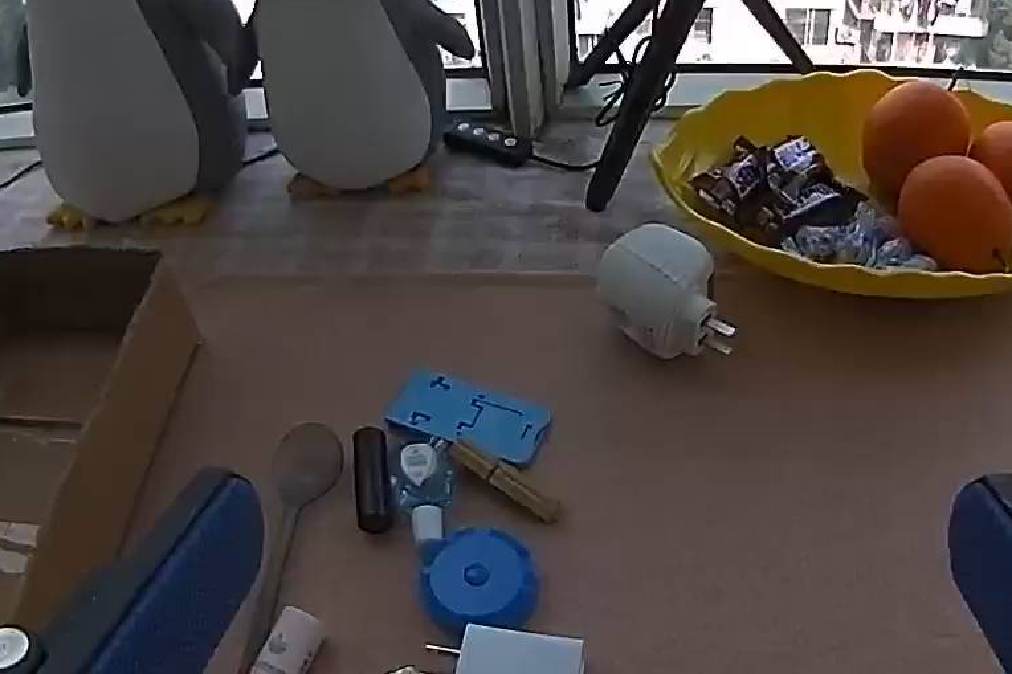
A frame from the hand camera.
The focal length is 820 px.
the white plug adapter at (655, 272) grip opening	5.2 cm.
farther from lens, the yellow bowl or the white charger at (507, 673)	The yellow bowl.
